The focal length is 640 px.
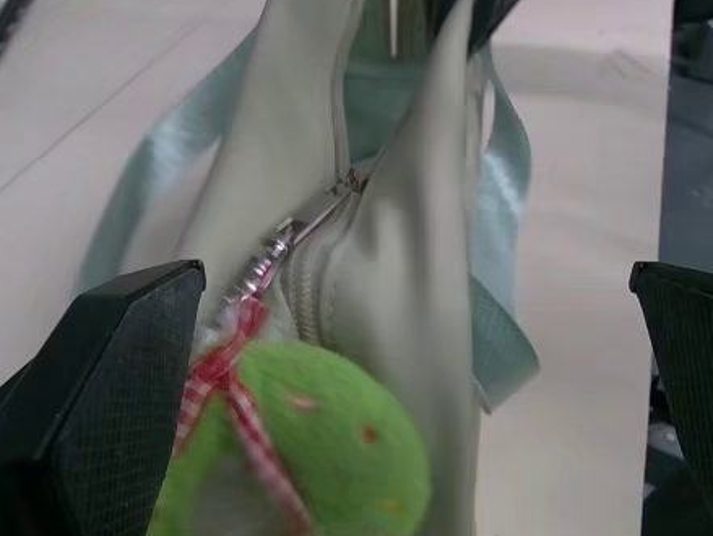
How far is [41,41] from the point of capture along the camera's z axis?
19.91 inches

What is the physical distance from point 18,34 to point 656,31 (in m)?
0.536

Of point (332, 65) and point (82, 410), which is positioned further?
point (332, 65)

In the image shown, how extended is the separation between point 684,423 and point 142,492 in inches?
2.79

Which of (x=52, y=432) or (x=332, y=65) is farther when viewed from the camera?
(x=332, y=65)

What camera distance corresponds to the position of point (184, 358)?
94 mm

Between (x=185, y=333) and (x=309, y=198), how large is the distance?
0.090 m

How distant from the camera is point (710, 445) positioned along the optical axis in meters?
0.081

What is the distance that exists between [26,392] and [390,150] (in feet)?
0.385

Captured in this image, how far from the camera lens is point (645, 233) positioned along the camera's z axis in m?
0.360

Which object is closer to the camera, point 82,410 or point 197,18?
point 82,410

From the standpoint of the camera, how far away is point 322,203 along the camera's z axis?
0.177m

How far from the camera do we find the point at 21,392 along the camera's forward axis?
64 millimetres

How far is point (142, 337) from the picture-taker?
0.077 m

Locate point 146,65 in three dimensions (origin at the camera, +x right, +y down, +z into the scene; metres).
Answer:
(-0.160, -0.154, 0.481)

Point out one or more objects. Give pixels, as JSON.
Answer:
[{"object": "keychain", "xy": [314, 496]}]

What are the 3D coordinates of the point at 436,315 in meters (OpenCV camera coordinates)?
(0.018, 0.011, 0.142)

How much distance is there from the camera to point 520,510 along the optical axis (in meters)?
0.252
